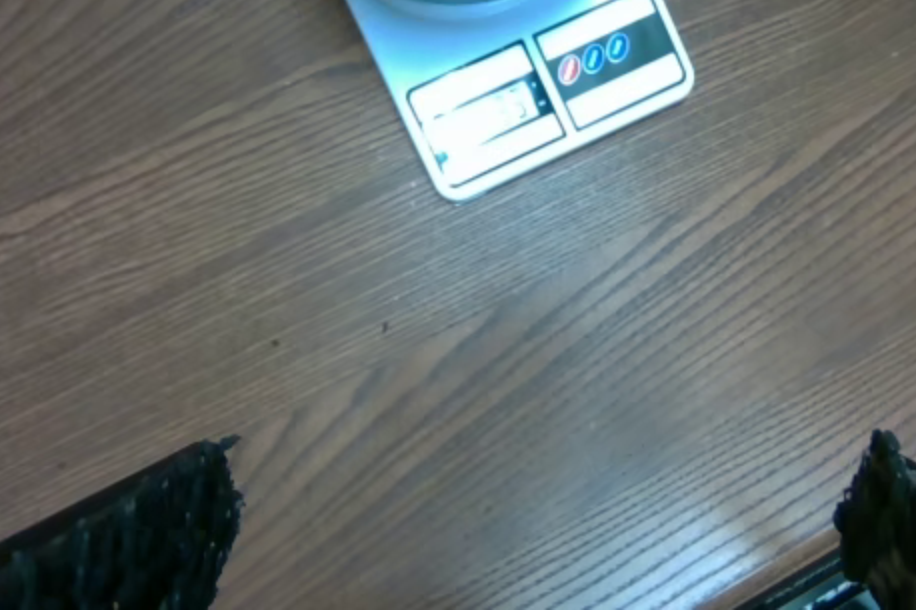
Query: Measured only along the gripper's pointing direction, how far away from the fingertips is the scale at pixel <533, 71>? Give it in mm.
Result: approx. 276 mm
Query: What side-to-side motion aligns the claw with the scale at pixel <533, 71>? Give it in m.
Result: left 0.011 m
